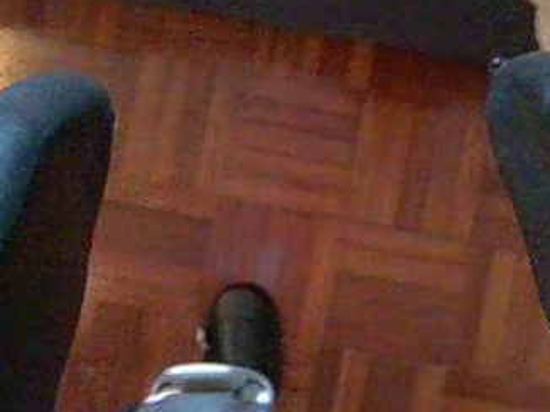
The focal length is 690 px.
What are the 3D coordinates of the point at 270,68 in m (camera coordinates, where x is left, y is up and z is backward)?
(0.005, 0.140, -0.693)

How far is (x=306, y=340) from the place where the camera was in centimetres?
70.5

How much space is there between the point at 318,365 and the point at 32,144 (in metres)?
0.658

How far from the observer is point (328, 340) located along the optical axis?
702 millimetres

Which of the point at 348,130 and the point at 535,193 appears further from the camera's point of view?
the point at 348,130

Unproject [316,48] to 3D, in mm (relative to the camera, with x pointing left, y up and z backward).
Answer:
(-41, 161, -691)

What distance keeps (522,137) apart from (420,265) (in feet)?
2.019

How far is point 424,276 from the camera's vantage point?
0.691 meters

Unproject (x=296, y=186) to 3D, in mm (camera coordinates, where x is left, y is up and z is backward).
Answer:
(-21, 20, -696)

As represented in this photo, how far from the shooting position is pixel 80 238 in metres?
0.086

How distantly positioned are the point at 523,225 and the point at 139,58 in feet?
2.131

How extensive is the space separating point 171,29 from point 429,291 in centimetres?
37.4

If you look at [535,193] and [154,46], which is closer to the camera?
[535,193]

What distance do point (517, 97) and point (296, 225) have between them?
1.992 ft

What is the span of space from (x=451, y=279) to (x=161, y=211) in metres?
0.302

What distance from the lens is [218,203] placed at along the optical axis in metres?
0.699

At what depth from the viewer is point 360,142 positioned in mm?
691

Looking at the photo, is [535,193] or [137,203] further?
[137,203]

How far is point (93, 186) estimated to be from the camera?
3.63 inches

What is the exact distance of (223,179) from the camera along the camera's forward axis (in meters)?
0.698

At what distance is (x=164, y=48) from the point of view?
69.8 cm
